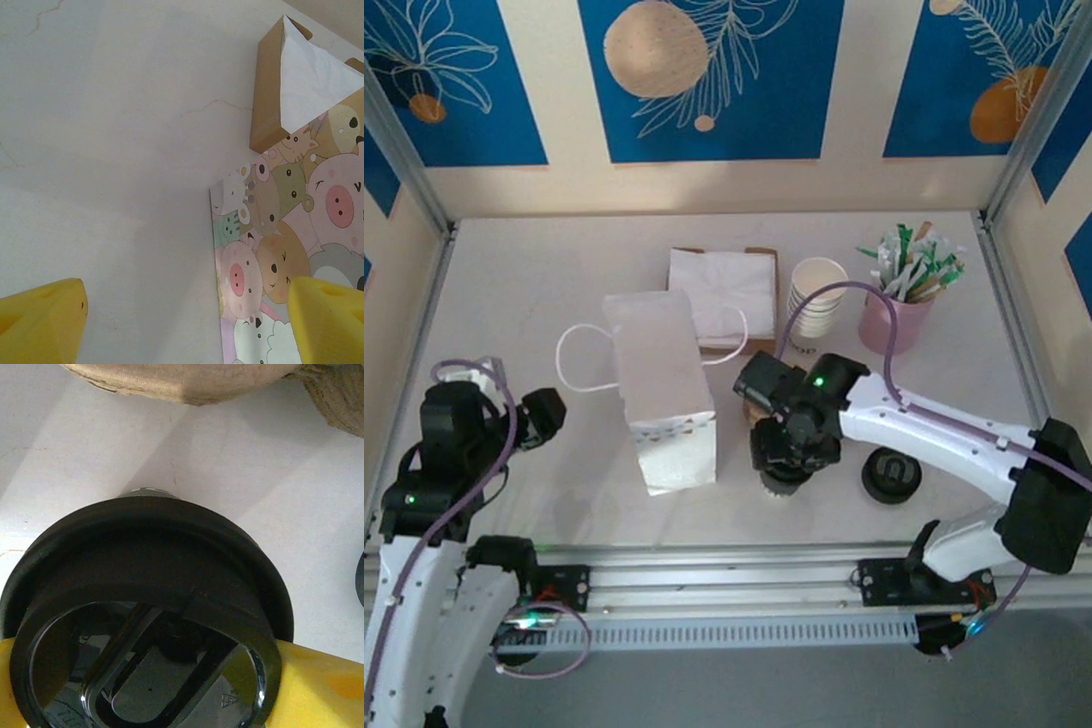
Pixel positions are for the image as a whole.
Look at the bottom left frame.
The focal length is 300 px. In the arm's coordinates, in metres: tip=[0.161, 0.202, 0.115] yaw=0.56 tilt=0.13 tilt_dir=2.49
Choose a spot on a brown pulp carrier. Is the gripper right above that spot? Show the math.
Brown pulp carrier: at (183, 383)
Spot straight below the gripper: (148, 652)
Offset right in the picture ≈ 0.008 m
Offset up in the picture ≈ 0.079 m
Picture right, in the arm's axes = (cos(yaw), sin(yaw)) = (cos(0.56), sin(0.56)) = (0.847, 0.531)
Picture up, in the arm's axes = (-sin(yaw), cos(yaw)) = (-0.531, 0.847)
Move = offset right × picture right + offset up × picture up = 0.008 × (0.847, 0.531) + 0.079 × (-0.531, 0.847) = (-0.035, 0.071) m
New position = tip + move = (0.161, 0.202) + (-0.035, 0.071) = (0.126, 0.273) m
Distance to move = √((-0.035)² + 0.071²) = 0.079 m
Lined up (within 0.02 m)? 0.079 ≥ 0.02, so no
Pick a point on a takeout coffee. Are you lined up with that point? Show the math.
Takeout coffee: at (146, 614)
Spot straight below the gripper: (148, 652)
Offset right in the picture ≈ -0.001 m
Offset up in the picture ≈ 0.017 m
Picture right, in the arm's axes = (cos(yaw), sin(yaw)) = (cos(0.56), sin(0.56)) = (0.847, 0.531)
Picture up, in the arm's axes = (-sin(yaw), cos(yaw)) = (-0.531, 0.847)
Move = offset right × picture right + offset up × picture up = -0.001 × (0.847, 0.531) + 0.017 × (-0.531, 0.847) = (-0.010, 0.014) m
New position = tip + move = (0.161, 0.202) + (-0.010, 0.014) = (0.151, 0.216) m
Distance to move = √((-0.010)² + 0.014²) = 0.017 m
Lined up (within 0.02 m)? 0.017 < 0.02, so yes
